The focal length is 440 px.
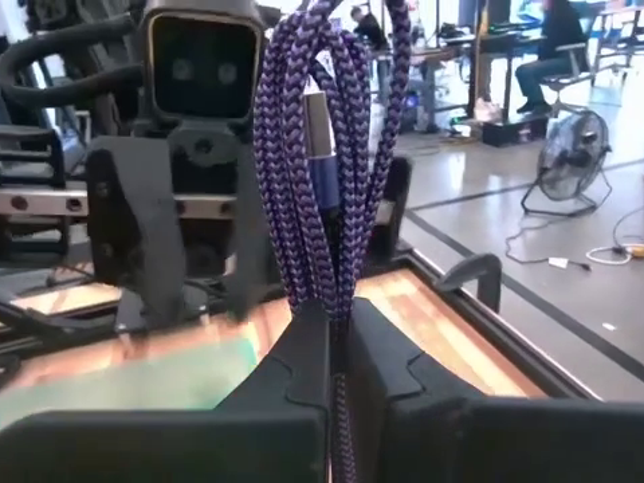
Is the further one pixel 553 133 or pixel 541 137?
pixel 541 137

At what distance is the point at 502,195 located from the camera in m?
3.13

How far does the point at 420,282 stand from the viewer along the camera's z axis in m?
0.63

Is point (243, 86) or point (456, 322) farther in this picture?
point (456, 322)

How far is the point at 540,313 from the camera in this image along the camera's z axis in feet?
6.27

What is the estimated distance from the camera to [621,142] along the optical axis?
3.85 metres

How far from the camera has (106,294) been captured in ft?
2.18

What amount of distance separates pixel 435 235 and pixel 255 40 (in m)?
2.59

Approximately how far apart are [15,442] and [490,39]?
4742 mm

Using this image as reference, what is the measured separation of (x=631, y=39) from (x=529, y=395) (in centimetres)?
562.4

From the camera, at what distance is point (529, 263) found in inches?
89.89

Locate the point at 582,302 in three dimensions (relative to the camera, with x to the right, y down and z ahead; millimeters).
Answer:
(1122, 265, 1958)

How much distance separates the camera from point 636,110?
4659 mm

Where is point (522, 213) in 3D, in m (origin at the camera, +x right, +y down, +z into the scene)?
(1.251, -0.171, 2.825)

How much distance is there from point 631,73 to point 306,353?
5.97 metres

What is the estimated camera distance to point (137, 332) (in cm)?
54.9

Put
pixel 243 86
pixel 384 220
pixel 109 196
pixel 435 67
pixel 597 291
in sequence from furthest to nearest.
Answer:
pixel 435 67, pixel 597 291, pixel 384 220, pixel 243 86, pixel 109 196

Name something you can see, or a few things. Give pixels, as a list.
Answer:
- bundled purple braided USB cable (330, 148)
